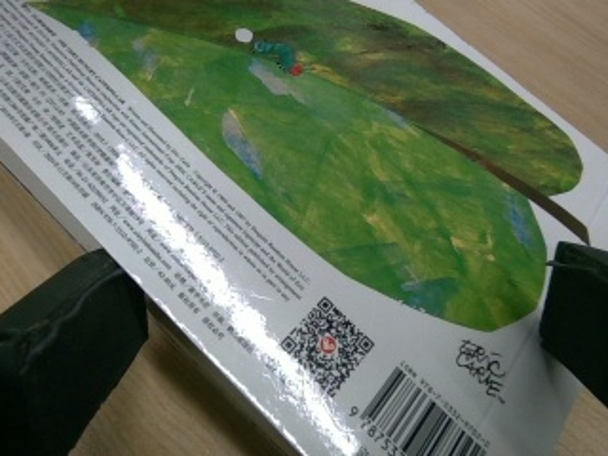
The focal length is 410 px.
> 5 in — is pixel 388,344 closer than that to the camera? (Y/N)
Y
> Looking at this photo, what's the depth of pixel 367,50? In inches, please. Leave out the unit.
4.4
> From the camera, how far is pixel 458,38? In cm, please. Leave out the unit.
13.3
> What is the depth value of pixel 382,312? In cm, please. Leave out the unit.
9.0
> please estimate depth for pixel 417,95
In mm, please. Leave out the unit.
119
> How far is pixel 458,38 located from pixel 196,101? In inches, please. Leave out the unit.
3.6
